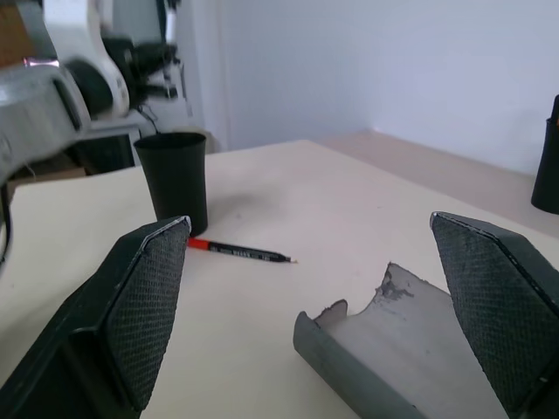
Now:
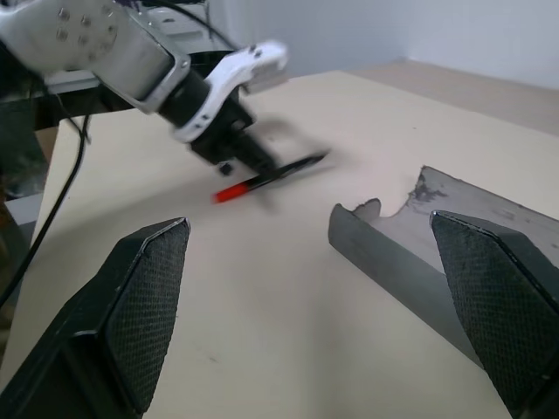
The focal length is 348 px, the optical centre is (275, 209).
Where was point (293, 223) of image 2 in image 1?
[258, 323]
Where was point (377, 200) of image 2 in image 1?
[344, 301]
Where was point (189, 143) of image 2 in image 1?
hidden
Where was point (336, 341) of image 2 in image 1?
out of view
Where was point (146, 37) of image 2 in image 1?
moved
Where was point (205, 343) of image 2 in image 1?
out of view
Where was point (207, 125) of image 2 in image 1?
hidden
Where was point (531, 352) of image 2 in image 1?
on the gripper
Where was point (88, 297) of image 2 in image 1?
on the gripper
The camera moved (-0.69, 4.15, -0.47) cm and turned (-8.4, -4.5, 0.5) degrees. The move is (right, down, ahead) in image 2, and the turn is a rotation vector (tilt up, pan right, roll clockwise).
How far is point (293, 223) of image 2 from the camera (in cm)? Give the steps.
Match in image 1: (258, 323)
Lens distortion: small
Without the rotation = (258, 323) rotated by (8.4, 4.5, -0.5) degrees = (286, 269)
Shift in y = 269 - 223 = 46 px
Pixels from centre = 269 - 209 = 60 px
Depth = (focal length * move down - pixels from centre * move ahead) / shift = (348 * 4.15 - 60 * (-0.47)) / 46 = (1444.2 - (-28.2)) / 46 = 1472.4 / 46 = 32.0 cm
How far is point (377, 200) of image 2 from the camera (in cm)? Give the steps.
Match in image 1: (344, 301)
Lens distortion: small
Without the rotation = (344, 301) rotated by (8.4, 4.5, -0.5) degrees = (371, 249)
Shift in y = 249 - 200 = 49 px
Pixels from centre = 249 - 209 = 40 px
Depth = (focal length * move down - pixels from centre * move ahead) / shift = (348 * 4.15 - 40 * (-0.47)) / 49 = (1444.2 - (-18.8)) / 49 = 1463 / 49 = 29.9 cm
